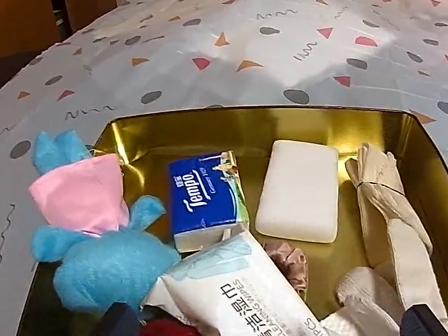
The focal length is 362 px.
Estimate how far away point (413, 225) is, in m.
0.227
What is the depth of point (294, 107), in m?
0.307
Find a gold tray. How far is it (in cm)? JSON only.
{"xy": [441, 170], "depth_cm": 25.5}
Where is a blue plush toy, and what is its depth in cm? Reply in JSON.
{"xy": [95, 241], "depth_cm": 19.3}
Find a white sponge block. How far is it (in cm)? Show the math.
Position in the image: (300, 191)
Edge pixels: (263, 186), (338, 196)
Size in pixels = sqrt((338 - 263)^2 + (196 - 186)^2) = 76 px
Physical size: about 5.7 cm
Distance = focal length * physical size / size in pixels = 362 * 5.7 / 76 = 27.2 cm
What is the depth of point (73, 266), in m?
0.176
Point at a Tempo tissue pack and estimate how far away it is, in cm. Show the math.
Position in the image: (204, 200)
Edge pixels: (168, 209), (243, 193)
Size in pixels = sqrt((243 - 168)^2 + (209 - 193)^2) = 77 px
Physical size: about 5.4 cm
Distance = focal length * physical size / size in pixels = 362 * 5.4 / 77 = 25.4 cm
